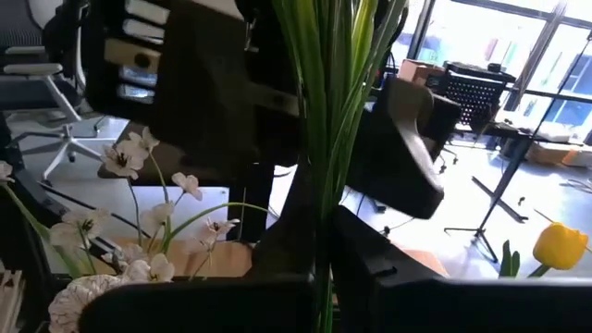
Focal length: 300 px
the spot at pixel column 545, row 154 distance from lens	4.1 m
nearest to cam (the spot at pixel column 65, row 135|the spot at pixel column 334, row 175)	The spot at pixel column 334, row 175
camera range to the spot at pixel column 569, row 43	3.6 m
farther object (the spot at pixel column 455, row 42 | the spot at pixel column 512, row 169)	The spot at pixel column 455, row 42
